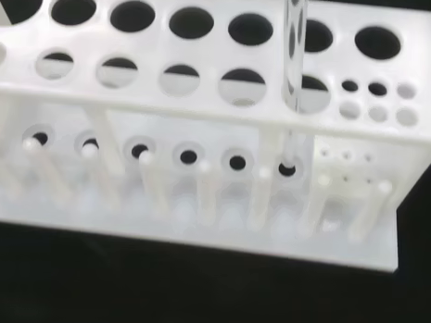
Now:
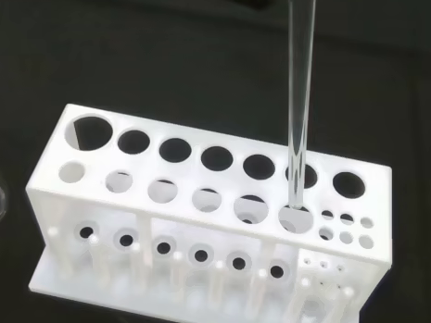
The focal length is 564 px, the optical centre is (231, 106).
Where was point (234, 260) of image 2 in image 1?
[232, 159]
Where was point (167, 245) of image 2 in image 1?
[143, 147]
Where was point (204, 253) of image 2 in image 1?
[192, 153]
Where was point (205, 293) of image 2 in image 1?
[195, 203]
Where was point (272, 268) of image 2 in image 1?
[281, 165]
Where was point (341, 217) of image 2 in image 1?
[369, 87]
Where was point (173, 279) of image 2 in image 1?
[149, 189]
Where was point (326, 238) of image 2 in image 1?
[350, 117]
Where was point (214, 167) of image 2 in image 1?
[188, 34]
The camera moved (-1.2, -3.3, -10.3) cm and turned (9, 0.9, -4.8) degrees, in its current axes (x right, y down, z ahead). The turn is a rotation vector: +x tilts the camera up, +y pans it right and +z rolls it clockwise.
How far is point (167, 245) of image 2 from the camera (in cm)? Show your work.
Same point in image 1: (143, 147)
Lens distortion: small
Without the rotation = (143, 147) rotated by (-9, -0.9, 4.8) degrees = (125, 230)
Shift in x = 125 − 167 = -42 px
Pixels from centre = 125 − 231 = -106 px
Depth = (focal length × move right − pixels from centre × move ahead) ÷ shift = (564 × (-1.2) − (-106) × (-10.3)) ÷ (-42) = (-676.8 − 1091.8) ÷ (-42) = -1768.6 ÷ (-42) = 42.1 cm
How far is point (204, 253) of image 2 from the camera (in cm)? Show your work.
Same point in image 1: (192, 153)
Lens distortion: small
Without the rotation = (192, 153) rotated by (-9, -0.9, 4.8) degrees = (174, 240)
Shift in x = 174 − 204 = -30 px
Pixels from centre = 174 − 231 = -57 px
Depth = (focal length × move right − pixels from centre × move ahead) ÷ shift = (564 × (-1.2) − (-57) × (-10.3)) ÷ (-30) = (-676.8 − 587.1) ÷ (-30) = -1263.9 ÷ (-30) = 42.1 cm
